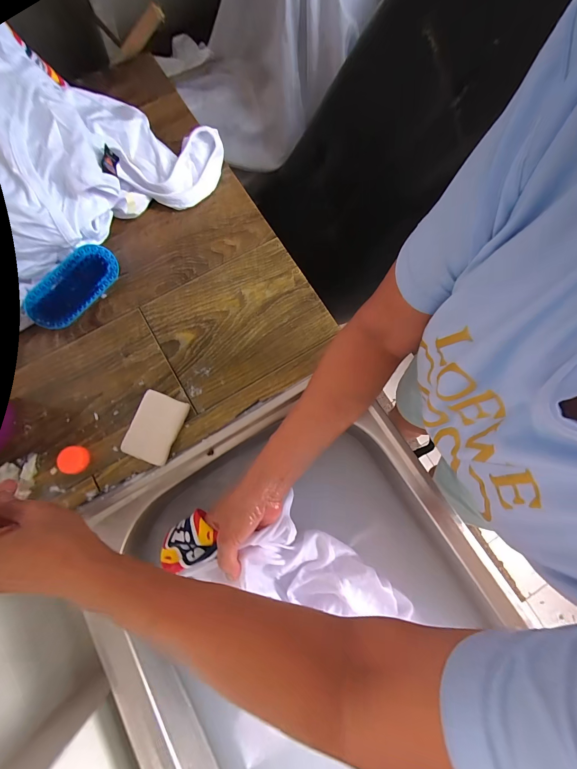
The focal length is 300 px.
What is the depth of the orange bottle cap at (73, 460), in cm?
35.7
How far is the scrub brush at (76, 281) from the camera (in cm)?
40.0
